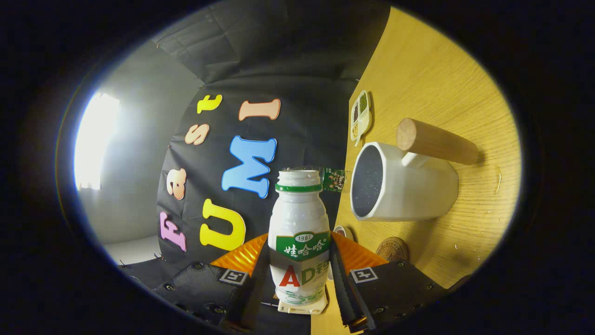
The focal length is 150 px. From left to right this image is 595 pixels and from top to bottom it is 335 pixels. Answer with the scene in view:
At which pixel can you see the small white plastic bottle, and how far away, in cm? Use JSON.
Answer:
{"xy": [298, 232], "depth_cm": 10.1}

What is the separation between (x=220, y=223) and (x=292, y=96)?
1.047 meters

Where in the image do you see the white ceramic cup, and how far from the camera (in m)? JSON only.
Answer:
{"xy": [404, 186], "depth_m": 0.089}

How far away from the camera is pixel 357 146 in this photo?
47.9cm

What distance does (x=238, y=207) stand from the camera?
788mm

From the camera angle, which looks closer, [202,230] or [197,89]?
[202,230]

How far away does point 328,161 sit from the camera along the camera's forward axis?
0.822 metres

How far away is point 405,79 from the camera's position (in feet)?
0.612

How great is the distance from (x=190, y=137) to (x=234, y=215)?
799mm

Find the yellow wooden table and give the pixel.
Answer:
(432, 83)

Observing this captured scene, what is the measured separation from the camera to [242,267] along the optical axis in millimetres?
75

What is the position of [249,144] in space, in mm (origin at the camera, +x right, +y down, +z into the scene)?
(-321, -199, 879)

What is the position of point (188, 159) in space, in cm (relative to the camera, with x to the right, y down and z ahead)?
(-83.7, -11.8, 89.4)

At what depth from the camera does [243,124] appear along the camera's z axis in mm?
913

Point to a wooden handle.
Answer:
[437,141]

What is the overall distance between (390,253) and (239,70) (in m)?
1.386

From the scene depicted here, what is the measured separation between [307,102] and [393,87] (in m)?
0.751

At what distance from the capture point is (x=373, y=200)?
0.100 m

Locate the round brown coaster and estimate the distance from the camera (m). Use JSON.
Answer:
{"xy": [392, 249], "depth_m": 0.164}

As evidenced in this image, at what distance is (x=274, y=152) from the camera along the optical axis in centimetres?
85.5

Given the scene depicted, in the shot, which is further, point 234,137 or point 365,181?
point 234,137

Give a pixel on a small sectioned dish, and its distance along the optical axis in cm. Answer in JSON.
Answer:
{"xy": [360, 115], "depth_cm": 44.3}

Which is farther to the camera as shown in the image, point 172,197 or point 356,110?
point 172,197
